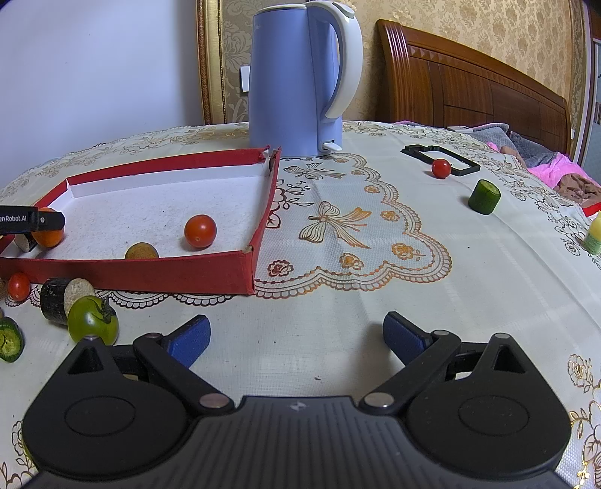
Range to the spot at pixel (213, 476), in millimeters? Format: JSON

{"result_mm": 34}

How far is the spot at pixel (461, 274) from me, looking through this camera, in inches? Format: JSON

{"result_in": 7.5}

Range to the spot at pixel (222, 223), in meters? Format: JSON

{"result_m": 0.247}

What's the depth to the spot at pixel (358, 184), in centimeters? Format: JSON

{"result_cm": 31.1}

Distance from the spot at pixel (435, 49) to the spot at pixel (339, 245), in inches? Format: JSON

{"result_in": 44.7}

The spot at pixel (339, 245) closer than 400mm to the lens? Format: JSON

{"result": true}

